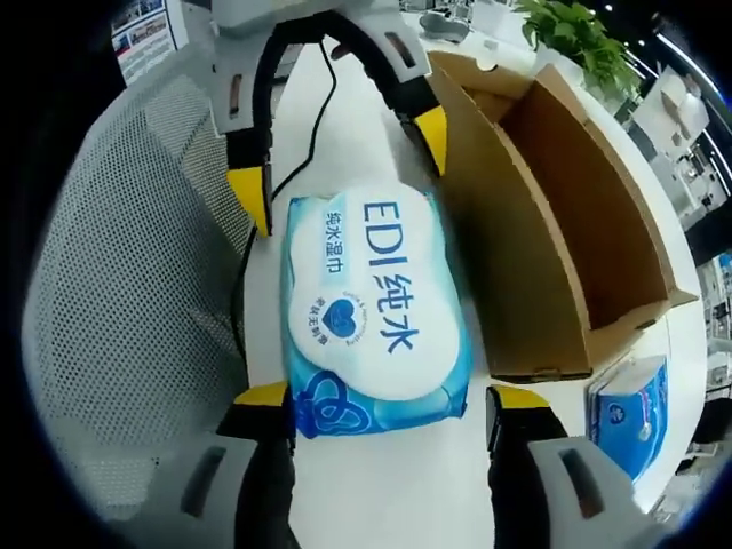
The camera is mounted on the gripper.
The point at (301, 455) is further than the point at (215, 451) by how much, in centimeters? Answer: 8.2
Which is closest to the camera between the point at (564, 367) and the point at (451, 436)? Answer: point at (564, 367)
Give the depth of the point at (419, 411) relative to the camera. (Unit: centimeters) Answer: 9.3
